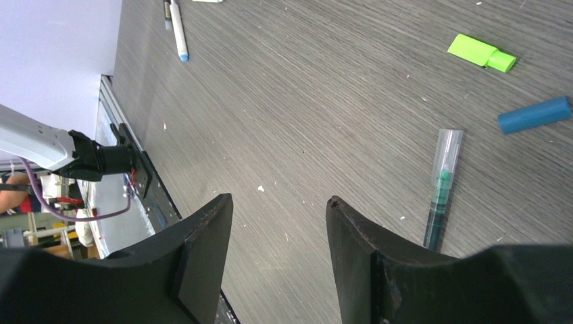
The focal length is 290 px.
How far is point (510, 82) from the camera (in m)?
0.17
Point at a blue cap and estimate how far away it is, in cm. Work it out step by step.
Position in the image: (548, 111)
Opposite edges: (531, 105), (537, 126)
Apparent size = √((537 − 531)² + (126 − 105)²) = 22 px
Physical size ≈ 1.2 cm
Distance from the camera = focal length × physical size ÷ apparent size = 290 × 1.2 ÷ 22 = 15.8 cm
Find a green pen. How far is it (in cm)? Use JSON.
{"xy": [450, 136], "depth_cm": 19.5}
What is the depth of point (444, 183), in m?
0.20
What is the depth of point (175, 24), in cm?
44.7
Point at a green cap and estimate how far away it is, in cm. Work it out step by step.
Position in the image: (468, 48)
Opposite edges: (452, 42), (511, 66)
Apparent size = √((511 − 452)² + (66 − 42)²) = 64 px
Physical size ≈ 3.6 cm
Distance from the camera = focal length × physical size ÷ apparent size = 290 × 3.6 ÷ 64 = 16.3 cm
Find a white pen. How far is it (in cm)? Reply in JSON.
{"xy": [176, 15], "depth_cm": 45.0}
